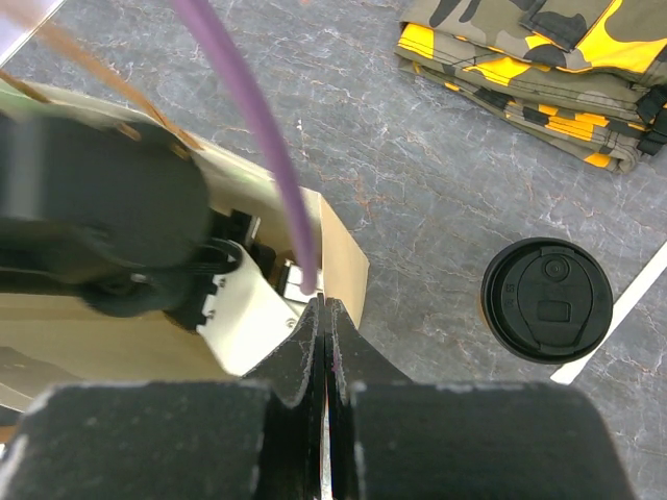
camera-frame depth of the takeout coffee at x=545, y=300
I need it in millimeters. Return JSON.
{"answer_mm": 275}

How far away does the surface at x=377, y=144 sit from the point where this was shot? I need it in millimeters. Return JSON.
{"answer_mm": 426}

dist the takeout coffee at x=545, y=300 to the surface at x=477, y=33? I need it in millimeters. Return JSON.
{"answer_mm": 263}

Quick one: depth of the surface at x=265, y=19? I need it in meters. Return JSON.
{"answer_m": 0.475}

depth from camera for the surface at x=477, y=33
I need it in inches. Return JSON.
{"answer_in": 15.1}

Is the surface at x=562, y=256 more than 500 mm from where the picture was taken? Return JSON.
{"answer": false}

